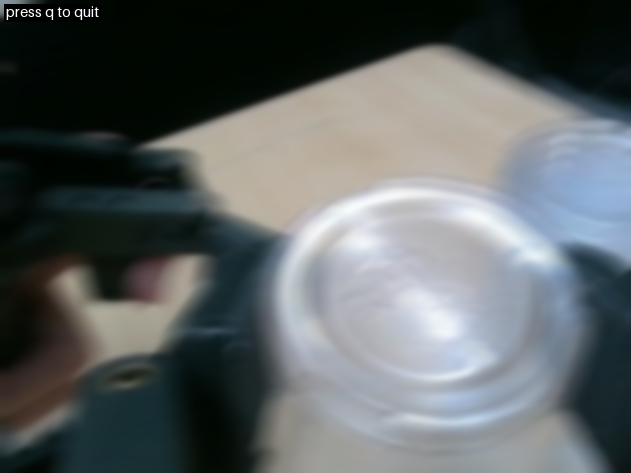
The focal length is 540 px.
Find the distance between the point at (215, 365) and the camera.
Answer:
6.8 cm.
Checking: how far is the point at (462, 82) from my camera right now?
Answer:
56.5 cm.
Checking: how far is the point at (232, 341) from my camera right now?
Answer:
6.8 cm.
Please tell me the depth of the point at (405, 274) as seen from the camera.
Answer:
8.2 cm.
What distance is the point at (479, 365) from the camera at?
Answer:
7.3 cm.
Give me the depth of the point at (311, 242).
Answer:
8.5 cm.
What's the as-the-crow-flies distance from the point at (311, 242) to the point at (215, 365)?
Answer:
2.6 cm.
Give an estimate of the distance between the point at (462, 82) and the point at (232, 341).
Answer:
55.3 cm.
